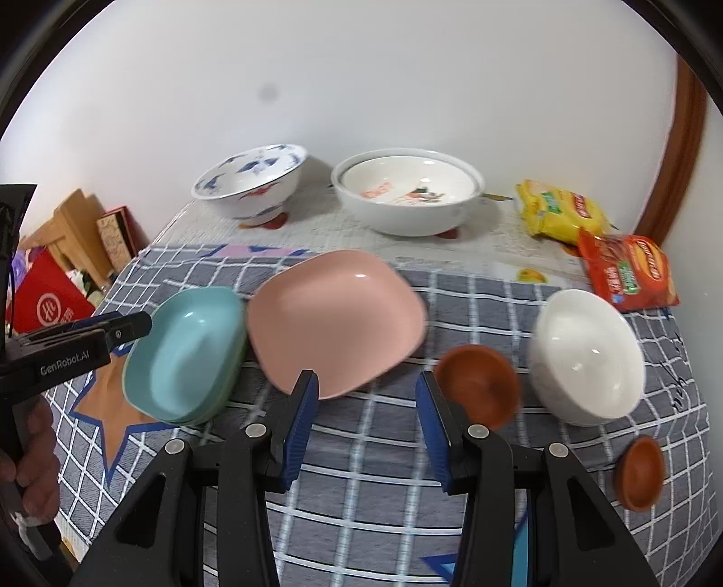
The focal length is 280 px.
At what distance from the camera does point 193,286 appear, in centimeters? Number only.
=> 29.0
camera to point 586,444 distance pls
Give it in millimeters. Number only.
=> 159
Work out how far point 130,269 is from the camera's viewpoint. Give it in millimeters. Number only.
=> 334
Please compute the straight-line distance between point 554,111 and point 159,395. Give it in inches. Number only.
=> 25.5
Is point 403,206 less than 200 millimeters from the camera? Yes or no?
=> No.
